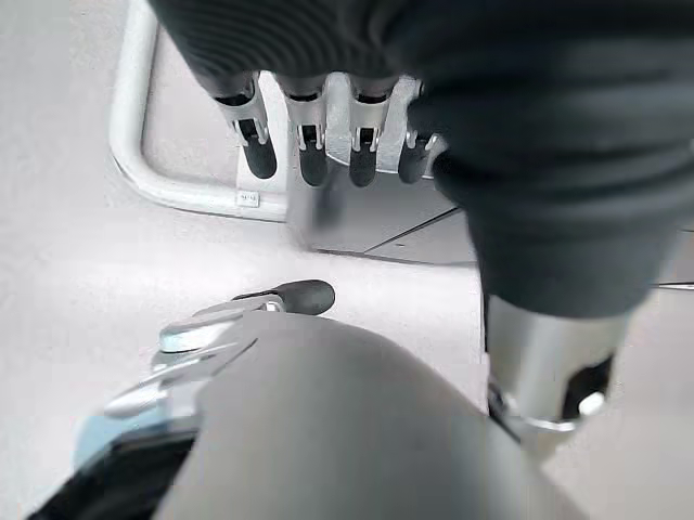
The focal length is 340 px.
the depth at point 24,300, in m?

0.543 m

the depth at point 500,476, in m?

0.082 m

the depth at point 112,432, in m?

0.128 m

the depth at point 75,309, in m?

0.553 m

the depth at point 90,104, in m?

0.564 m

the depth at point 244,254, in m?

0.592 m

